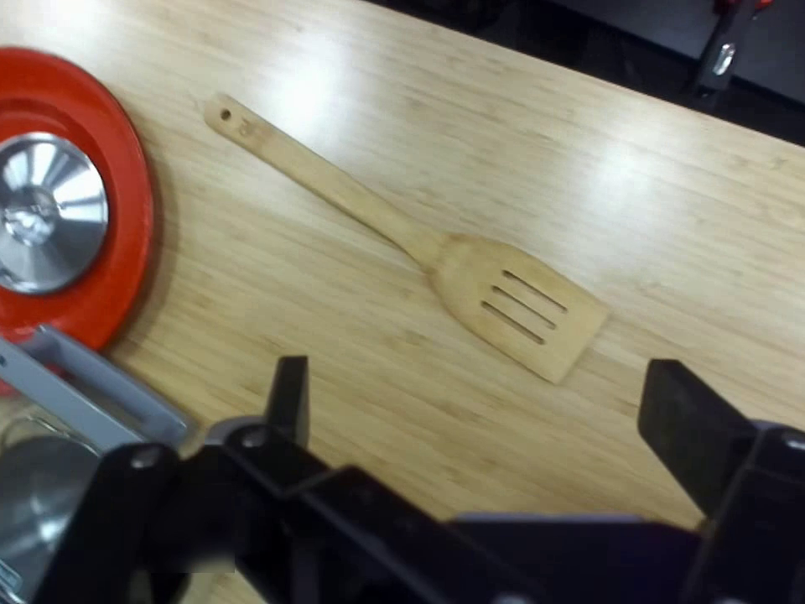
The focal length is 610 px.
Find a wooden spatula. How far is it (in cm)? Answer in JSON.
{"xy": [516, 303], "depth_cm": 39.3}
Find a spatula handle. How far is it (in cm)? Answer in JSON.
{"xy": [233, 120], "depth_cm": 43.1}
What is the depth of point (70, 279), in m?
0.457
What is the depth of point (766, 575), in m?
0.074
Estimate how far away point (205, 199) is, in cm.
44.2
